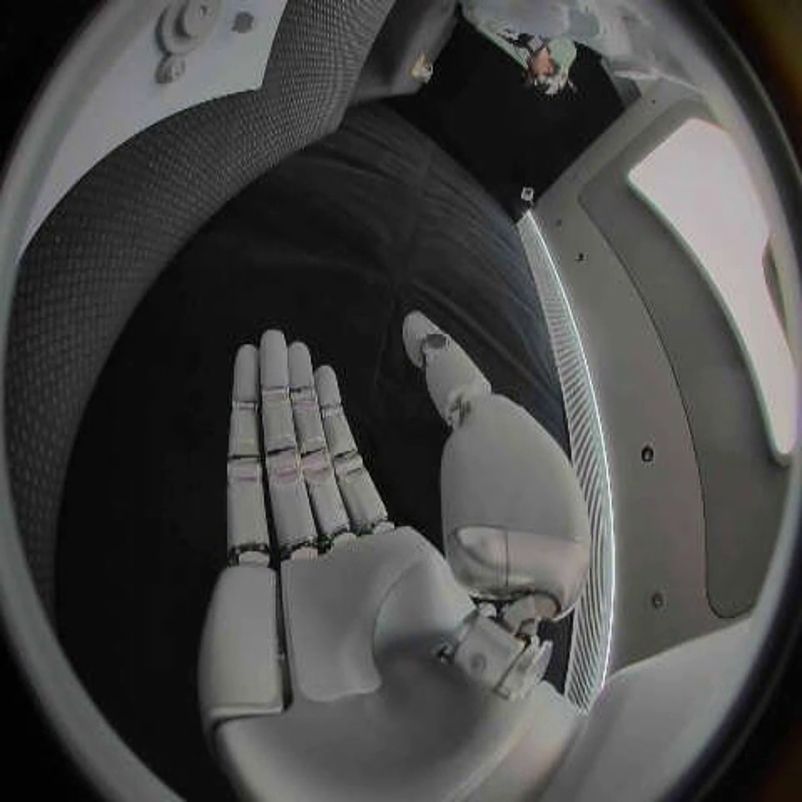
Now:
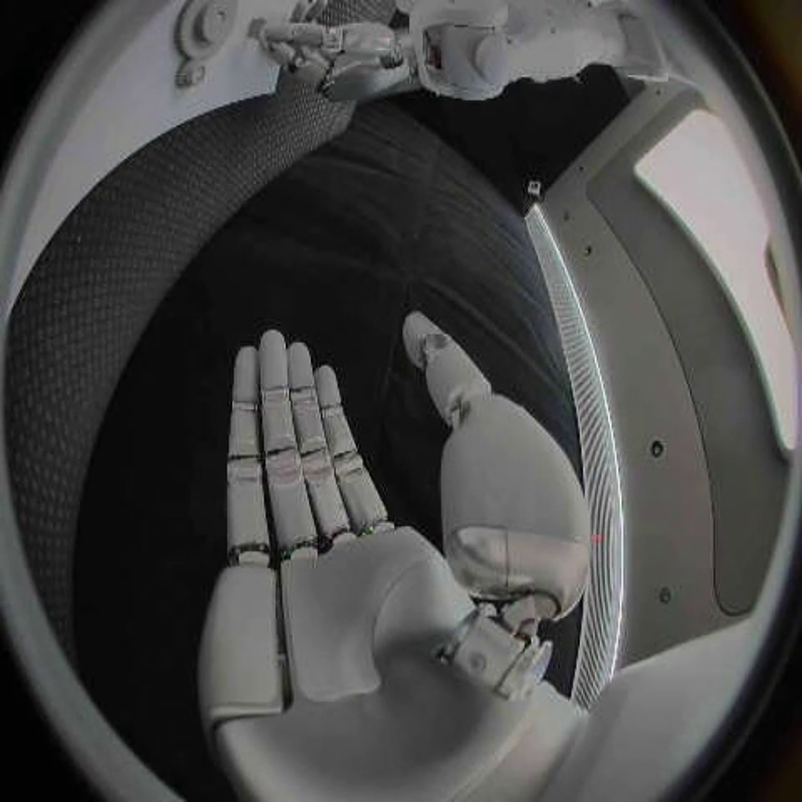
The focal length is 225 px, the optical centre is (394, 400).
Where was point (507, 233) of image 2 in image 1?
[499, 238]
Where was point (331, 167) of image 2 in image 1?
[323, 168]
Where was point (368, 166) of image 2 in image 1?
[360, 167]
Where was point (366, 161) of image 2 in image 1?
[359, 162]
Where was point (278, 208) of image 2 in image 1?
[268, 206]
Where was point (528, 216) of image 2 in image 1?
[521, 222]
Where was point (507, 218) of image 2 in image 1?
[499, 223]
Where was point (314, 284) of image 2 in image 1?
[302, 285]
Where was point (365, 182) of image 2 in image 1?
[356, 184]
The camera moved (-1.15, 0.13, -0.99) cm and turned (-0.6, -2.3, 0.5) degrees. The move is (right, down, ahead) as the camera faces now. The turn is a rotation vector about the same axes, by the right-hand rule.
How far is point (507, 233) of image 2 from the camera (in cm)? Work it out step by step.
In image 1: (499, 238)
Lens distortion: too large to triangulate
Depth by eye ≈ 175.9 cm
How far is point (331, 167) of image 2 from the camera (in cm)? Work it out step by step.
In image 1: (323, 168)
Lens distortion: too large to triangulate
Depth by eye ≈ 89.5 cm
